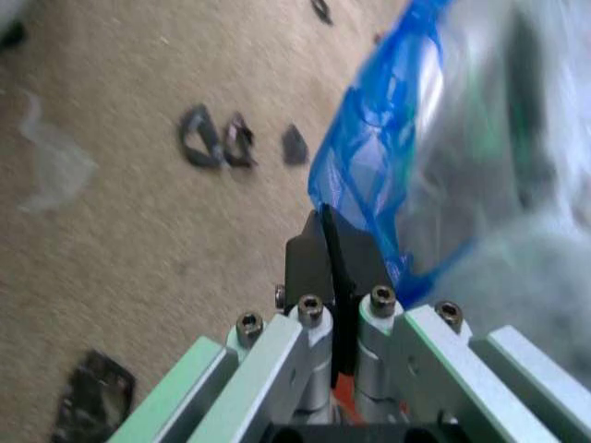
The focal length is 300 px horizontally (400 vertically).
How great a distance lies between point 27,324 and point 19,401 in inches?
1.72

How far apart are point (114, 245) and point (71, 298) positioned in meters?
0.05

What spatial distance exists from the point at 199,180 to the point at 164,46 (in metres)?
0.13

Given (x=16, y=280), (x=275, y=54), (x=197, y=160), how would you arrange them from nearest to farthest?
(x=16, y=280) < (x=197, y=160) < (x=275, y=54)

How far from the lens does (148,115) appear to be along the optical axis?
0.34 metres

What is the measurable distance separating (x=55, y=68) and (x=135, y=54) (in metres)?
0.08

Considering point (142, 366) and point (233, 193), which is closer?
point (142, 366)

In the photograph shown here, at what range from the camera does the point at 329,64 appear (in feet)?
2.27

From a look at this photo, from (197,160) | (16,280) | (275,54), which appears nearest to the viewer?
(16,280)

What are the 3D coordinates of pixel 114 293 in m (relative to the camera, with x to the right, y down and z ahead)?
(-0.172, 0.052, 0.290)

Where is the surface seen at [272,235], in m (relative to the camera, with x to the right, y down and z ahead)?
(-0.028, 0.015, 0.462)

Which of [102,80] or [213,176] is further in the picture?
[213,176]

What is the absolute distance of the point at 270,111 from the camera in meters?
0.51

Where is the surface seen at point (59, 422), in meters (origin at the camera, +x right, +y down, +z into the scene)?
(-0.191, 0.123, 0.245)

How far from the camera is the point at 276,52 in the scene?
1.804ft

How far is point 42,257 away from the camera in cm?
25.4

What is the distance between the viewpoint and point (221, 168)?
16.08 inches

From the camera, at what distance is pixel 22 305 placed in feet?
0.79

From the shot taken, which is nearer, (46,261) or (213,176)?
(46,261)

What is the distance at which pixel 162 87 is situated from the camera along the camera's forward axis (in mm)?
366

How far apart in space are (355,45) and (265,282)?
62.1 cm

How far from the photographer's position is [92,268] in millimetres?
280

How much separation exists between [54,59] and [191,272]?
20.6 cm
